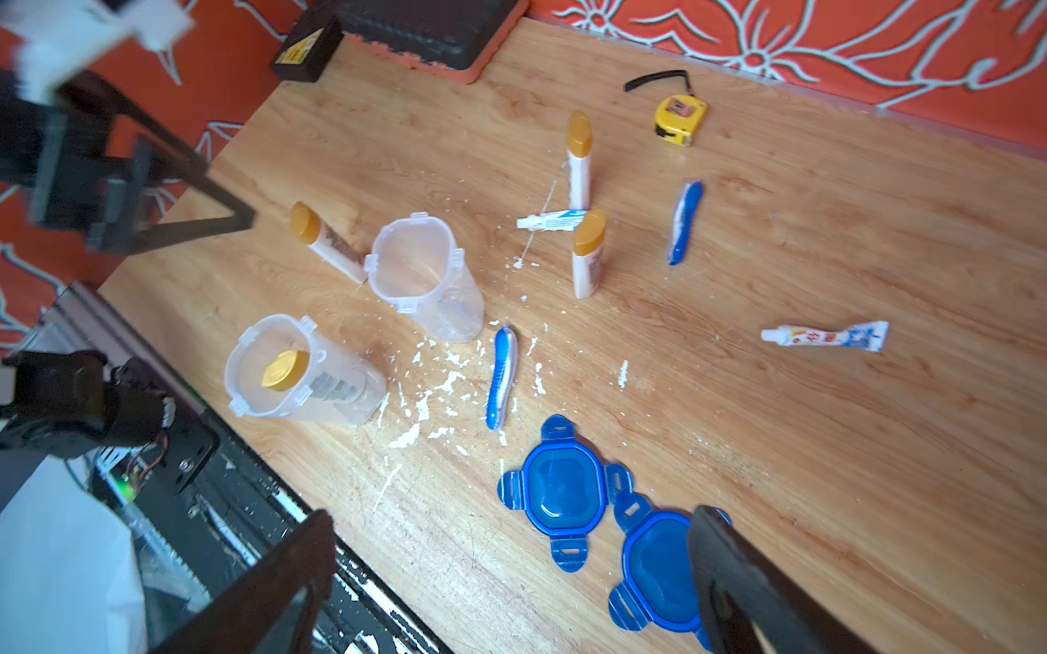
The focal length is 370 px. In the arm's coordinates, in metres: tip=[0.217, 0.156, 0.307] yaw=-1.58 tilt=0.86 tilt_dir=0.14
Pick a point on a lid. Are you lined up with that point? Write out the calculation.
Lid: pixel (590, 232)
Going straight down, the gripper lands at: (562, 490)
Error right in the image ≈ 0.038 m
Error up in the image ≈ 0.196 m
Image right, in the arm's axes = (cos(yaw), sin(yaw)) = (cos(-1.58), sin(-1.58)) = (-0.009, -1.000)
Image up, in the arm's axes = (-sin(yaw), cos(yaw)) = (1.000, -0.009)
Move = error right × image right + error up × image up = 0.038 × (-0.009, -1.000) + 0.196 × (1.000, -0.009) = (0.196, -0.040) m
New position = tip + move = (0.217, 0.156) + (0.196, -0.040) = (0.413, 0.116) m
Length of the move = √(0.196² + (-0.040)²) = 0.200 m
Lined up (within 0.02 m)? 0.200 ≥ 0.02, so no
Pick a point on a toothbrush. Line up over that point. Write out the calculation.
Toothbrush: pixel (507, 350)
Going straight down, the gripper lands at: (562, 490)
Error right in the image ≈ -0.054 m
Error up in the image ≈ 0.133 m
Image right, in the arm's axes = (cos(yaw), sin(yaw)) = (cos(-1.58), sin(-1.58)) = (-0.009, -1.000)
Image up, in the arm's axes = (-sin(yaw), cos(yaw)) = (1.000, -0.009)
Move = error right × image right + error up × image up = -0.054 × (-0.009, -1.000) + 0.133 × (1.000, -0.009) = (0.133, 0.053) m
New position = tip + move = (0.217, 0.156) + (0.133, 0.053) = (0.350, 0.209) m
Length of the move = √(0.133² + 0.053²) = 0.143 m
Lined up to begin with (within 0.02 m)? 0.143 ≥ 0.02, so no
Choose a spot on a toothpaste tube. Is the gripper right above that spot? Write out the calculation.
Toothpaste tube: pixel (867, 334)
Going straight down, the gripper lands at: (562, 490)
Error right in the image ≈ 0.296 m
Error up in the image ≈ 0.132 m
Image right, in the arm's axes = (cos(yaw), sin(yaw)) = (cos(-1.58), sin(-1.58)) = (-0.009, -1.000)
Image up, in the arm's axes = (-sin(yaw), cos(yaw)) = (1.000, -0.009)
Move = error right × image right + error up × image up = 0.296 × (-0.009, -1.000) + 0.132 × (1.000, -0.009) = (0.129, -0.297) m
New position = tip + move = (0.217, 0.156) + (0.129, -0.297) = (0.346, -0.141) m
Length of the move = √(0.129² + (-0.297)²) = 0.324 m
Lined up (within 0.02 m)? 0.324 ≥ 0.02, so no
